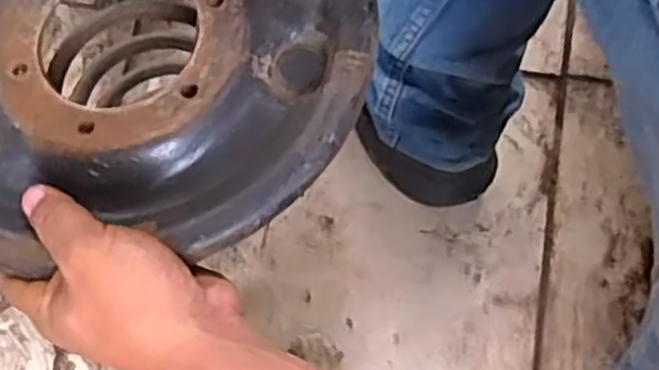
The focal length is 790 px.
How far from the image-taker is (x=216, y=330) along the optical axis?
0.324 m

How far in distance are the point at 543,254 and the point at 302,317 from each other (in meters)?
0.217

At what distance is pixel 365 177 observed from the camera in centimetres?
73.5

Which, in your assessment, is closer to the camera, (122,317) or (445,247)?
(122,317)

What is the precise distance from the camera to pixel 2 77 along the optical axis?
0.411 meters

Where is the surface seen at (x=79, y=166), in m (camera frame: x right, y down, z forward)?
(-0.129, -0.009, 0.394)

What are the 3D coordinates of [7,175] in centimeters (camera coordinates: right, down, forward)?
(-16.5, -0.4, 38.7)

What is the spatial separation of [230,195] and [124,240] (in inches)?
2.43

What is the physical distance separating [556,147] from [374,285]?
0.682ft

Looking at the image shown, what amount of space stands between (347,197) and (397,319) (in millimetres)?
115

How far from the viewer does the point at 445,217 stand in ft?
2.396

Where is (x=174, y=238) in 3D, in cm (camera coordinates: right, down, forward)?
(-7.3, 2.5, 36.2)

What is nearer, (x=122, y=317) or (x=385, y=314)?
(x=122, y=317)

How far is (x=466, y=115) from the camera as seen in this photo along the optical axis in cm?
62.3

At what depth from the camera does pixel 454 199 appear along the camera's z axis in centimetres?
70.8

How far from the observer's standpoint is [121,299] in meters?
0.325

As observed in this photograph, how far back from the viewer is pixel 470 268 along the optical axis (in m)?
0.724

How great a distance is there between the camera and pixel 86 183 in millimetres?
395

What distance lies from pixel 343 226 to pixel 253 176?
34.6cm

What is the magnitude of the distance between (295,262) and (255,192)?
343 mm
